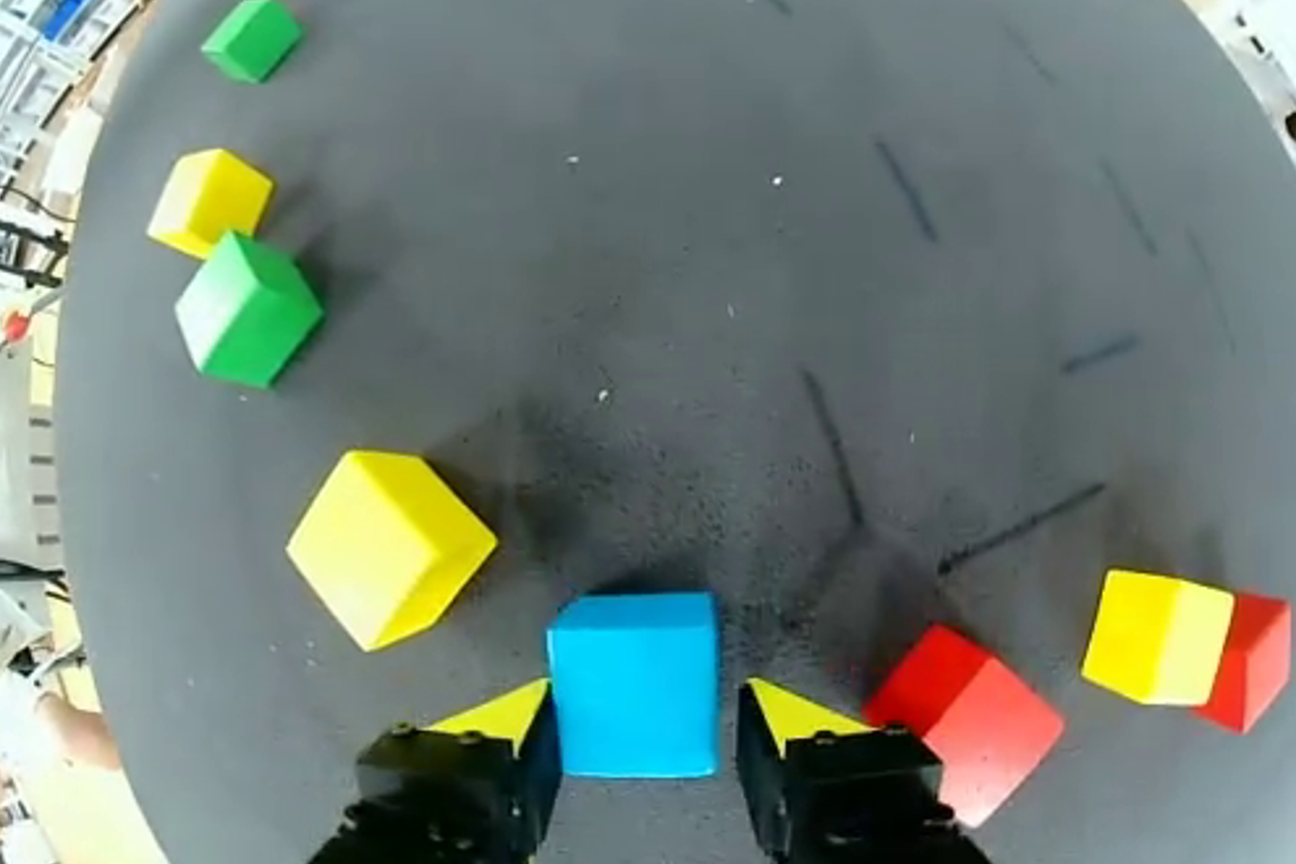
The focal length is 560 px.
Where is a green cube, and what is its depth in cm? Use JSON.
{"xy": [247, 310], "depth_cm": 10.4}
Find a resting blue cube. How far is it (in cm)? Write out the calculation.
Location: (632, 655)
Opposite edges: (553, 685), (716, 685)
Span in pixels = 716 - 553 = 163 px
True span: about 2.8 cm
Depth = focal length * true span / span in pixels = 560 * 2.8 / 163 = 9.6 cm
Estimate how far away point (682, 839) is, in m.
0.12
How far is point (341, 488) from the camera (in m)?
0.10
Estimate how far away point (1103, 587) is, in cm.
11.1
